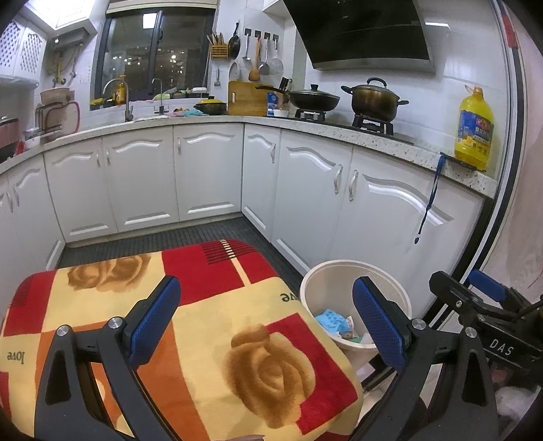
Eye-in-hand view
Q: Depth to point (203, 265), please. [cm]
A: 36.9 centimetres
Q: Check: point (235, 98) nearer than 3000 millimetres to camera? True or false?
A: True
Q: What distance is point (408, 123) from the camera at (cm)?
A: 88.3 centimetres
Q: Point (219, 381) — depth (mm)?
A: 188 millimetres
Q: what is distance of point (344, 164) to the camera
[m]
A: 0.684 metres
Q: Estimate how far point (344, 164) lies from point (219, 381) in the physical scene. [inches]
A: 27.2 inches
